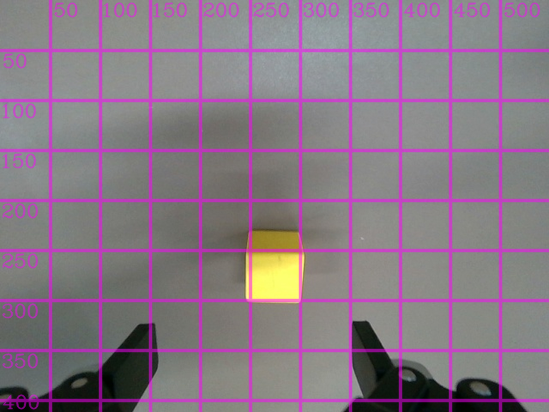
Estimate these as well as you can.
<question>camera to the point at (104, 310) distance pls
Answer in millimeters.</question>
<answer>358 mm</answer>
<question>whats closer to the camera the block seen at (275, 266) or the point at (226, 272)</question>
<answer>the block seen at (275, 266)</answer>
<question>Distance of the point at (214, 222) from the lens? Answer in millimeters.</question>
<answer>325 mm</answer>
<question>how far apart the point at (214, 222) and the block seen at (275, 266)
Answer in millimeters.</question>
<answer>78 mm</answer>
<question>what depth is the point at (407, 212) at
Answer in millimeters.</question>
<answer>326 mm</answer>
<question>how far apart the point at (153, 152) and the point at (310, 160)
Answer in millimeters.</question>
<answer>143 mm</answer>
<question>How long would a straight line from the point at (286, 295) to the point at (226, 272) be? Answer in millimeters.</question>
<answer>76 mm</answer>
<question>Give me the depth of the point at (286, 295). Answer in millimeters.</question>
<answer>302 mm</answer>
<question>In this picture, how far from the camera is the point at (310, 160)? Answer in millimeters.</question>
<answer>305 mm</answer>
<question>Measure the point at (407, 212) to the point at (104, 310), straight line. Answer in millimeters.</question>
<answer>335 mm</answer>
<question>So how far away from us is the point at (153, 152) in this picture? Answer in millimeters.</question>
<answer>299 mm</answer>
